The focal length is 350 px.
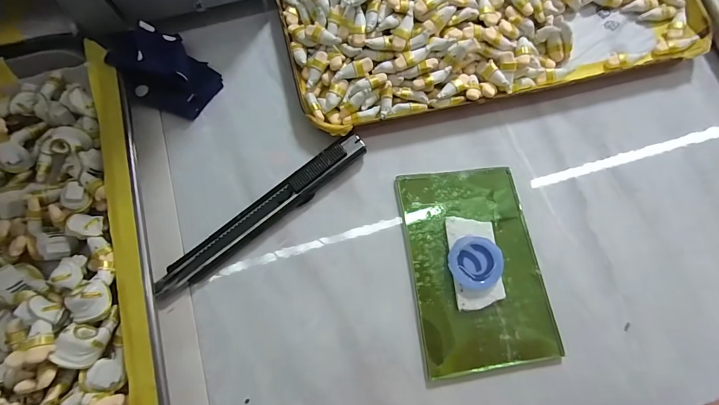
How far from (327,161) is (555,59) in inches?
5.92

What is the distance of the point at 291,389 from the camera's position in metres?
0.177

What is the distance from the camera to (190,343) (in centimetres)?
18.2

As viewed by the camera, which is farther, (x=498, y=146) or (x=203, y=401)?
(x=498, y=146)

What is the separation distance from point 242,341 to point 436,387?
10.2cm

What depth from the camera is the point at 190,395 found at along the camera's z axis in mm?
175

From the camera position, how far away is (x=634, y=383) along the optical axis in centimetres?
17.2

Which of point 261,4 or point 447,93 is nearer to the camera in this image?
point 447,93

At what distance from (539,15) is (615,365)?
19.5cm

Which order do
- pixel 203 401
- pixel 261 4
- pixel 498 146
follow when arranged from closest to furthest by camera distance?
pixel 203 401 → pixel 498 146 → pixel 261 4

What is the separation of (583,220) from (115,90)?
267 mm

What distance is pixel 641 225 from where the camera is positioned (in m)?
0.195

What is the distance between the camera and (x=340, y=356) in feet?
0.587

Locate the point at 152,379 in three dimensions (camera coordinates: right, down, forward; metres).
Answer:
(-0.093, 0.079, 0.158)

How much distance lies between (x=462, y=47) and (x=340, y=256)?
13.0 cm

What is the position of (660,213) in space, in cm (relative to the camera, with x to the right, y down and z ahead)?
(17.0, 0.6, 19.8)

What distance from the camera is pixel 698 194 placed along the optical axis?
0.200 m

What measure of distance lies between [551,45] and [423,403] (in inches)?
8.38

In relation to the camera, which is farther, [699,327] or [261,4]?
[261,4]

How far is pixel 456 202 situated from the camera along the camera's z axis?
194 millimetres

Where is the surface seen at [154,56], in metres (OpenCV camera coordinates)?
(-0.114, -0.081, 0.196)

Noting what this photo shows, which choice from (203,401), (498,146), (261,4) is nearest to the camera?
(203,401)

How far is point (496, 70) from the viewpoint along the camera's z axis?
0.655 feet
